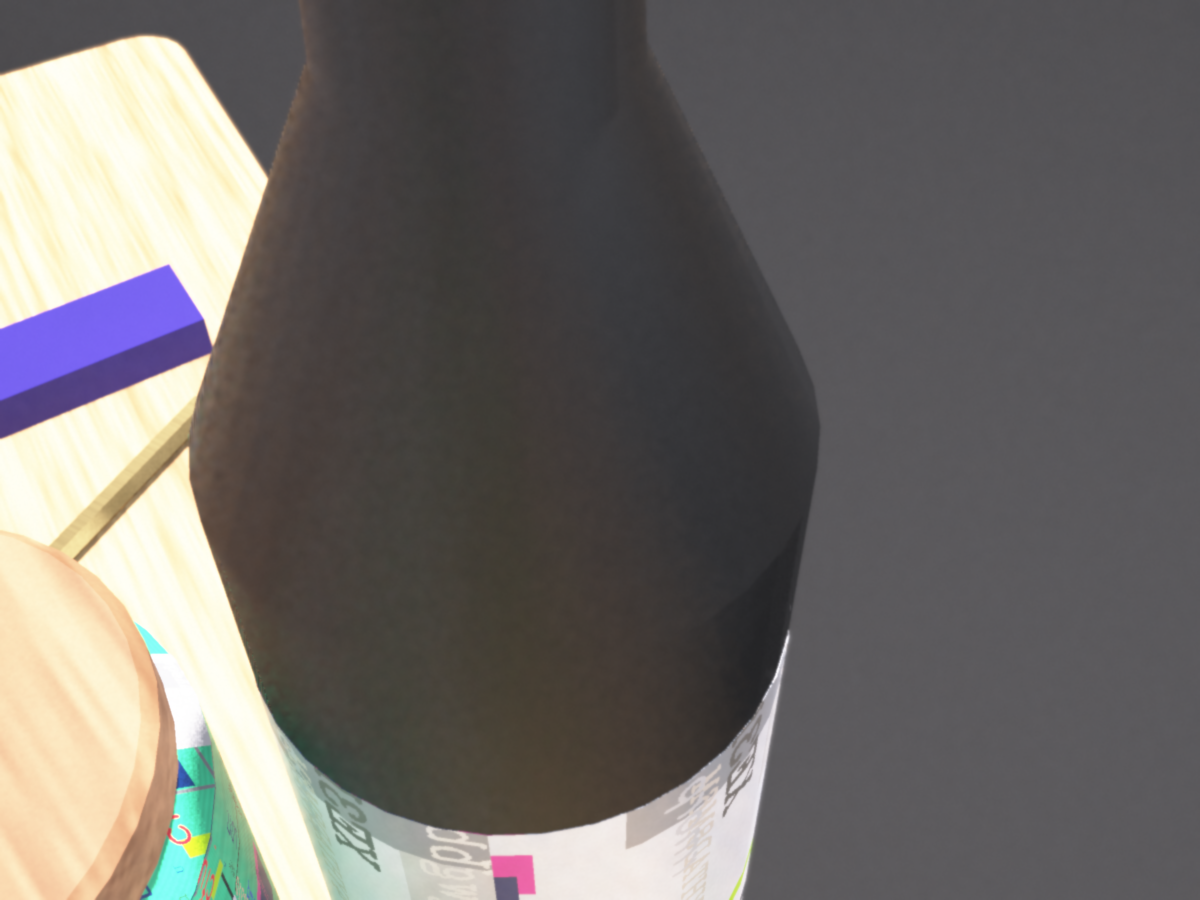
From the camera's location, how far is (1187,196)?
1.414 metres

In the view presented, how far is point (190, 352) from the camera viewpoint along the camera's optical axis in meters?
0.437

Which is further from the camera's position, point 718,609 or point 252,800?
point 252,800

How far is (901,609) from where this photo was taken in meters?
1.106

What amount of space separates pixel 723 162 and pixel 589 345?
4.413 ft

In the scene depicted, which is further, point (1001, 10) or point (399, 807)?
point (1001, 10)

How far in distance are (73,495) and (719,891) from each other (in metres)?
0.249

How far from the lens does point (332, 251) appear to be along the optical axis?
0.136m

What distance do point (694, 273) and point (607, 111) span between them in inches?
0.82

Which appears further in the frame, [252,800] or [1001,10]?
[1001,10]

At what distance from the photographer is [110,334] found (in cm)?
42.7

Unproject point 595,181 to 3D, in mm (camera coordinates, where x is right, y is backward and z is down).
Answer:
(0, -132, -24)

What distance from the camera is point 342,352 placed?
140 millimetres

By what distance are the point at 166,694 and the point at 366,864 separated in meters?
0.037

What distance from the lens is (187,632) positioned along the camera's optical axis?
0.377m

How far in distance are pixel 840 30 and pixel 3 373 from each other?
132.8 centimetres

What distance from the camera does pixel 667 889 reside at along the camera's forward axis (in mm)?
208

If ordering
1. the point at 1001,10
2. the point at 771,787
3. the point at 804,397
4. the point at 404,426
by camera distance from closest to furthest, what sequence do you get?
1. the point at 404,426
2. the point at 804,397
3. the point at 771,787
4. the point at 1001,10

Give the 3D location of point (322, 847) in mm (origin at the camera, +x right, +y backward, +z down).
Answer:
(-41, -215, 58)

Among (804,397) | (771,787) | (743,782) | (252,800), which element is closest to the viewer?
(804,397)

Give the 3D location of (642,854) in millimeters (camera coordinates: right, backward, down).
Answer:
(6, -193, 53)

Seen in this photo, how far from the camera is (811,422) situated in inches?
6.77

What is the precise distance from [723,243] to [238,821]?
0.126 m
